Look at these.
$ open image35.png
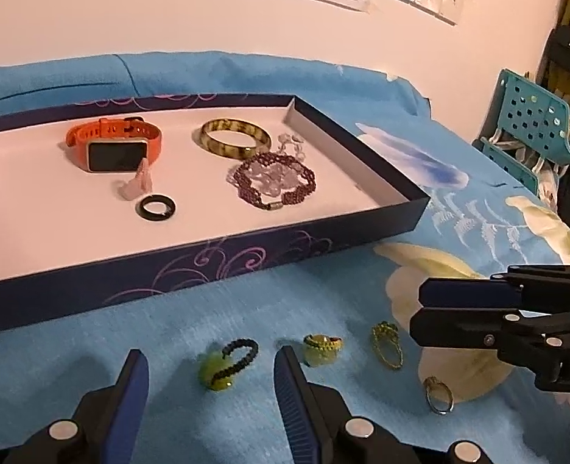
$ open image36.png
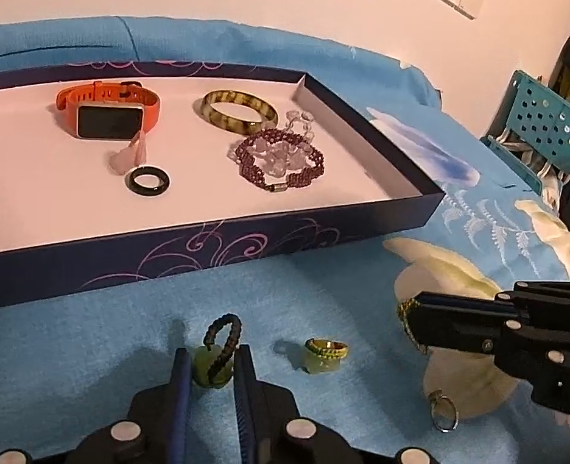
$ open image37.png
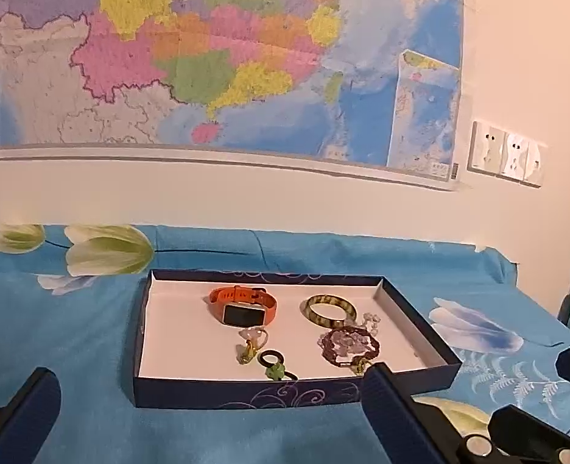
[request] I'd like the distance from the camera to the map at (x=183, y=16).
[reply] roughly 414 mm
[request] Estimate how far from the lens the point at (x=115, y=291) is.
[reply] roughly 389 mm
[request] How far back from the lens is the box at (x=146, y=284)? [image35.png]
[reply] roughly 161 mm
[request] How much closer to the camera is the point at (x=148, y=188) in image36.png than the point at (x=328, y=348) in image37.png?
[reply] 176 mm
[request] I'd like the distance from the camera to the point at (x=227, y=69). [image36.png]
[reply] roughly 300 mm
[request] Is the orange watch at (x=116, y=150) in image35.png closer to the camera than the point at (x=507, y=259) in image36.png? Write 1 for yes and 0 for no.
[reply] 1
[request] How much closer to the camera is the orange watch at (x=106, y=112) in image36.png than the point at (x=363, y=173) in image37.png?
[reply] 359 mm
